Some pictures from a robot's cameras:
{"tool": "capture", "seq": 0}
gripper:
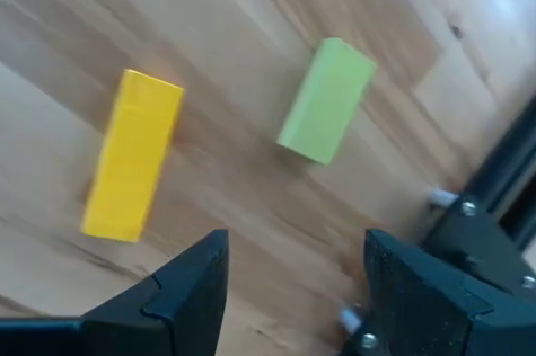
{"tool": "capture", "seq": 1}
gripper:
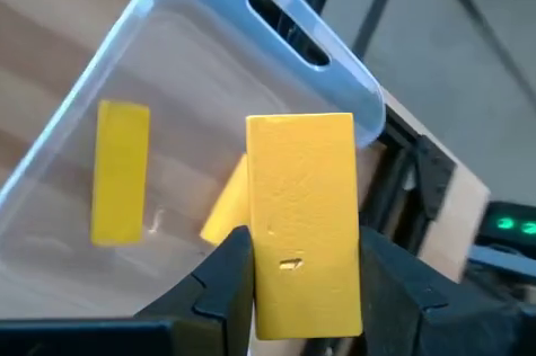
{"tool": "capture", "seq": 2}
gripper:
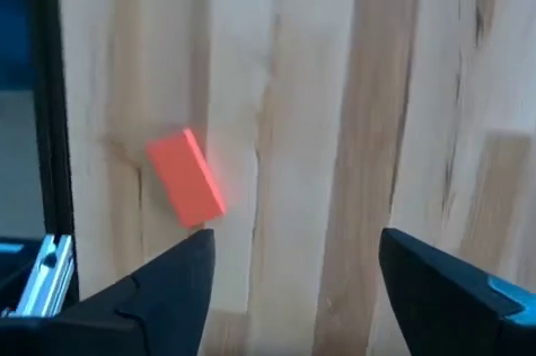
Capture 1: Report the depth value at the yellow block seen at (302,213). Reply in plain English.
Looks like 8.9 centimeters.

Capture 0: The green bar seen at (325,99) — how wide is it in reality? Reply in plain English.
Probably around 3.2 centimeters.

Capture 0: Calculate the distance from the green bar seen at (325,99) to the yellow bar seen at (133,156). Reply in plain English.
Around 10.0 centimeters, point to point.

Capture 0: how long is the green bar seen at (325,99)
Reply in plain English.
Roughly 6.3 centimeters.

